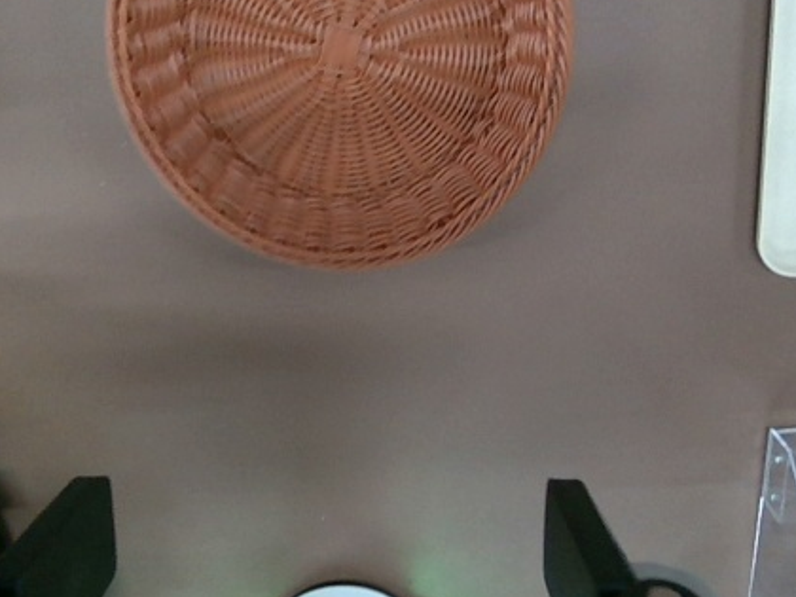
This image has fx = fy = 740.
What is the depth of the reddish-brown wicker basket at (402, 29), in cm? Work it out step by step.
Actual size ≈ 28.6 cm
Endpoints: (110, 29), (571, 29)
Size in the image = 571 - 110 = 461 px
Distance from the camera = focal length * actual size / size in the image = 740 * 28.6 / 461 = 45.9 cm
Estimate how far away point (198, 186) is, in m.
0.504
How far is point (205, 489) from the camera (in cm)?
66.5
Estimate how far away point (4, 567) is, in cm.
11.4
